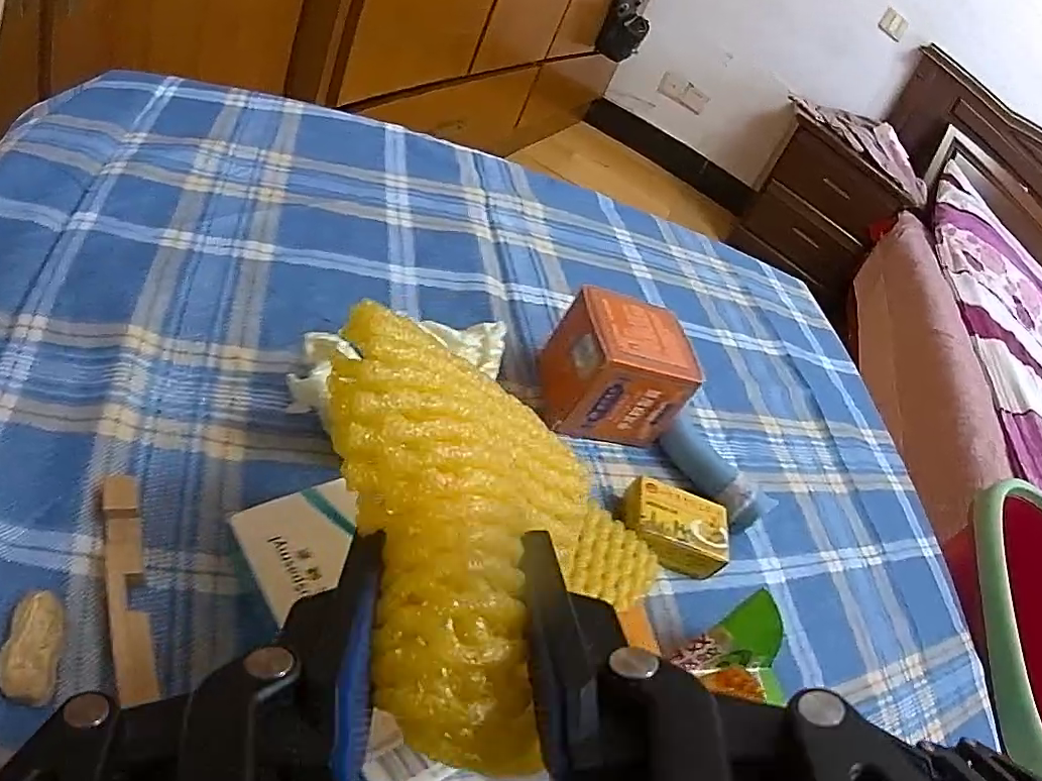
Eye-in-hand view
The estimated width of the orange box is 65mm.
